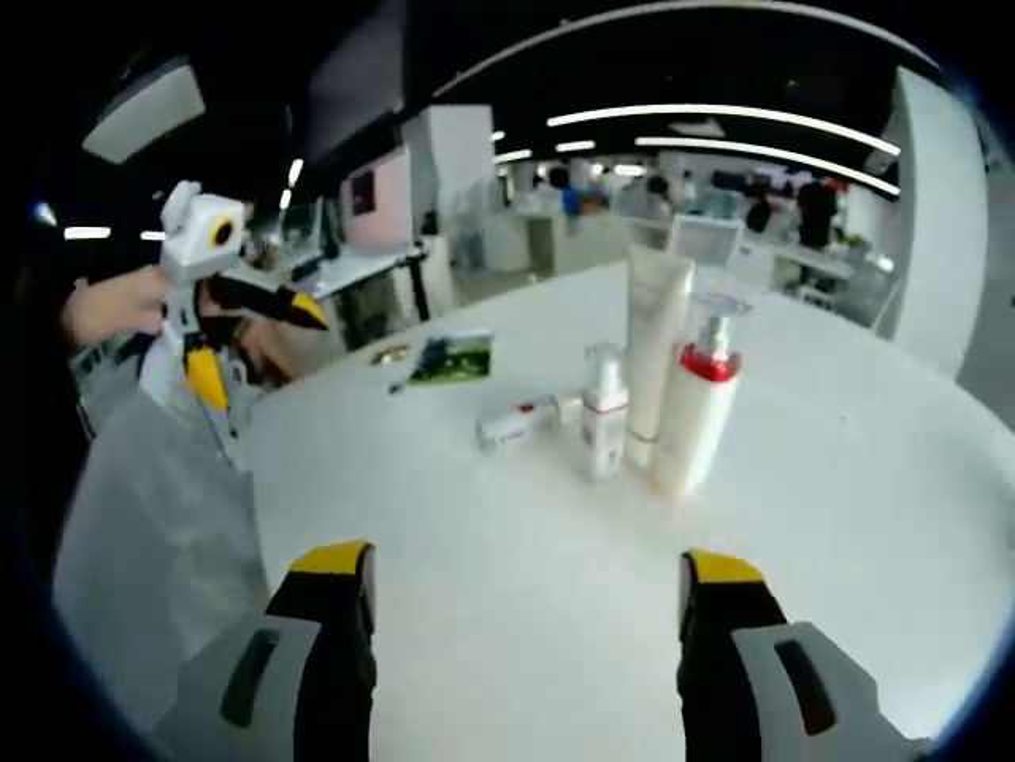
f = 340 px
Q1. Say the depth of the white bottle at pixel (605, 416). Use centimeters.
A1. ~24.0 centimetres

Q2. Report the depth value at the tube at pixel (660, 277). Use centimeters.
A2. ~20.8 centimetres

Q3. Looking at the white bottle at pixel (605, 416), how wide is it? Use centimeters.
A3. ~3.3 centimetres

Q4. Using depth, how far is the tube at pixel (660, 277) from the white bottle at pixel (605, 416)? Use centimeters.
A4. ~10.8 centimetres

